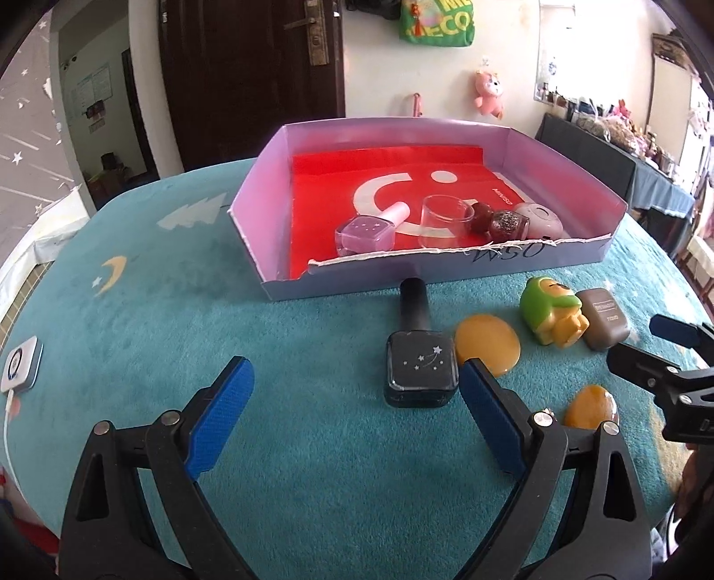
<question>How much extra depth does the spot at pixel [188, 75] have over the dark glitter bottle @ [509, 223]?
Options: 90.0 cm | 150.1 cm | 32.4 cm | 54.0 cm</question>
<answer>54.0 cm</answer>
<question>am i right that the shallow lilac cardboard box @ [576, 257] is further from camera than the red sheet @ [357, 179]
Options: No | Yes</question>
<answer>No</answer>
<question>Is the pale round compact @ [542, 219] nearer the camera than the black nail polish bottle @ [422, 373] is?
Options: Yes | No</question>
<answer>No</answer>
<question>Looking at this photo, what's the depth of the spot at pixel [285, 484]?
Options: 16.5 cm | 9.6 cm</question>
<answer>9.6 cm</answer>
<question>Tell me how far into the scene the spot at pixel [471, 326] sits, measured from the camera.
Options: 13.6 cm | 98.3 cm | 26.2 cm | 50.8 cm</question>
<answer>13.6 cm</answer>
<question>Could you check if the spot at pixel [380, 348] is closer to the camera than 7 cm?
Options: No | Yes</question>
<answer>No</answer>
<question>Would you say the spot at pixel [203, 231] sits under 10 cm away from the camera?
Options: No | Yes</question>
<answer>No</answer>
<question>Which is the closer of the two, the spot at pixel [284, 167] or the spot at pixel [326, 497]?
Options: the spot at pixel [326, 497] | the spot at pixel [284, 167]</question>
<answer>the spot at pixel [326, 497]</answer>
